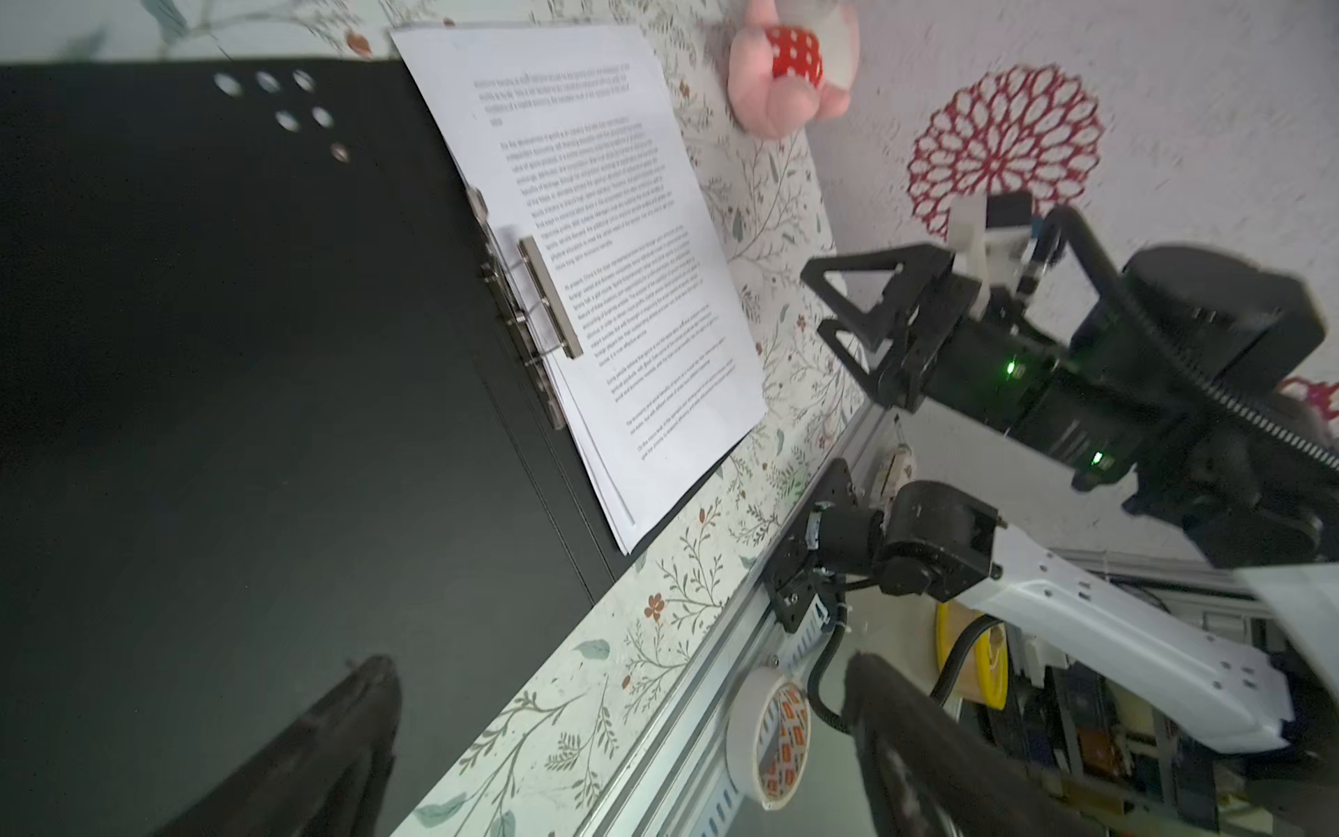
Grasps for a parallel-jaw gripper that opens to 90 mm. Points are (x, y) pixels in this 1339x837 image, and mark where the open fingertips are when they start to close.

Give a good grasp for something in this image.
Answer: [[501, 236], [571, 367]]

